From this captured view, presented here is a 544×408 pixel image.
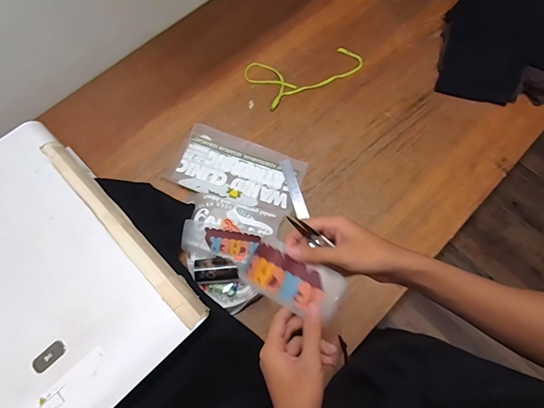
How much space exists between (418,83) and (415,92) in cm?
3.1

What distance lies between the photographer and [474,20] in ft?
3.426

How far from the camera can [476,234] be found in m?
1.596

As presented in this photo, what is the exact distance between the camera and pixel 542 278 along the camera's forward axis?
5.034 ft

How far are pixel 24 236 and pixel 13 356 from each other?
0.615 ft

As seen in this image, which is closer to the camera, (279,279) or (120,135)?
(279,279)

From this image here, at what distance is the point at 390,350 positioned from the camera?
0.560 m

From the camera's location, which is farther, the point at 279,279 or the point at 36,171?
the point at 36,171

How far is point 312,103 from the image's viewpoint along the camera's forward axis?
2.898 ft

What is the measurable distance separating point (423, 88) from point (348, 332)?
24.73 inches

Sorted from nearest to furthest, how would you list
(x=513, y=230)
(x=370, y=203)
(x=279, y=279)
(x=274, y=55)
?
(x=279, y=279), (x=370, y=203), (x=274, y=55), (x=513, y=230)

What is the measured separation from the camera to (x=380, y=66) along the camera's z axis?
0.930 metres

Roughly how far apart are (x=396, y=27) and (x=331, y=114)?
1.102 ft

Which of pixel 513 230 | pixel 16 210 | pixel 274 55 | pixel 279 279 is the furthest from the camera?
pixel 513 230

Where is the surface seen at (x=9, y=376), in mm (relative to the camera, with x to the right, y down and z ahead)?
(-379, 248, 509)

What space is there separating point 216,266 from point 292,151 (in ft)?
1.088

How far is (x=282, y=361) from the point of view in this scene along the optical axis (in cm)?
36.8

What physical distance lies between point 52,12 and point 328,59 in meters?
0.796

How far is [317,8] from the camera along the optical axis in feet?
3.188

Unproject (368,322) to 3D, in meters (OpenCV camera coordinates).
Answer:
(0.187, 0.231, 0.694)

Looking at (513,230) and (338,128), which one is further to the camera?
(513,230)

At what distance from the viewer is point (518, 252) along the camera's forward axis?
157.2 cm

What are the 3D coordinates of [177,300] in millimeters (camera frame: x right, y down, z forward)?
(-149, 152, 557)
